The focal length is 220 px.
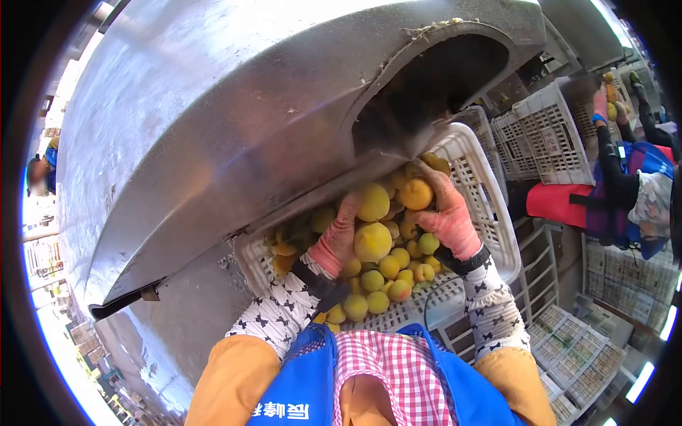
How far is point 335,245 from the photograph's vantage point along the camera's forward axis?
324mm

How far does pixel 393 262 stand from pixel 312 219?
0.234 meters

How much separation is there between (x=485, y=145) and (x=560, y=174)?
513mm

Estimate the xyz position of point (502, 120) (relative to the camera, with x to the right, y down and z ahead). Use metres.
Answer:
(0.697, -0.457, 0.794)

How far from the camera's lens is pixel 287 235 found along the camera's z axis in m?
0.426

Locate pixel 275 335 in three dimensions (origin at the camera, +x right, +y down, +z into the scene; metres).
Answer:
(-0.122, 0.179, 0.279)

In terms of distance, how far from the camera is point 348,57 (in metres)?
0.088

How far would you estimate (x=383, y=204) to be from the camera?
321 mm

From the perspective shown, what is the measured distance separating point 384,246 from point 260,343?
0.745 feet

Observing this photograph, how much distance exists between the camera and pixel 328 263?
328 millimetres

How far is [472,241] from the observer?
0.300 m

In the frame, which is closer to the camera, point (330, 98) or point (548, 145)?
point (330, 98)

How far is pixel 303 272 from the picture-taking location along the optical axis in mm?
320

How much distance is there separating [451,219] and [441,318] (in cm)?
21.8

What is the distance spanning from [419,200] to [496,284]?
19.1cm

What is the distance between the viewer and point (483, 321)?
11.35 inches

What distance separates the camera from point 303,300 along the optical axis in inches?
12.18

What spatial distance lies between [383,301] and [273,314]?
0.978ft

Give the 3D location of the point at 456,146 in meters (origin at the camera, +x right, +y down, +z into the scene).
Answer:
(0.217, -0.154, 0.422)
